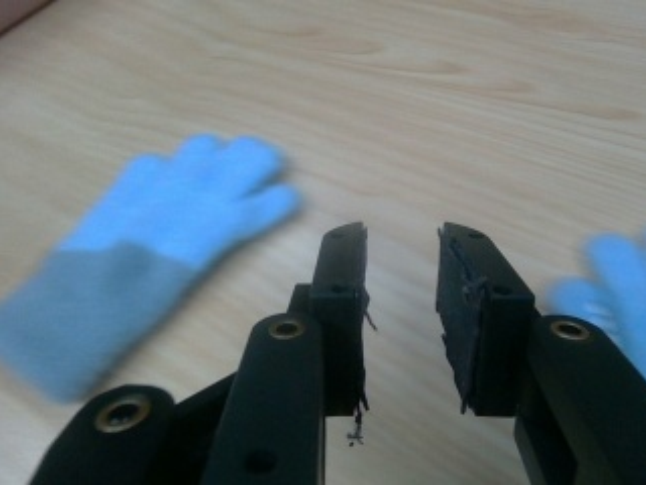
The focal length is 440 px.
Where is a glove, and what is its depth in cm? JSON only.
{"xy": [196, 201], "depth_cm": 18.4}
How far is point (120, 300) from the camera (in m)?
0.162
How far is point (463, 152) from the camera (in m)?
0.198
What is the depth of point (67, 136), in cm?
23.2
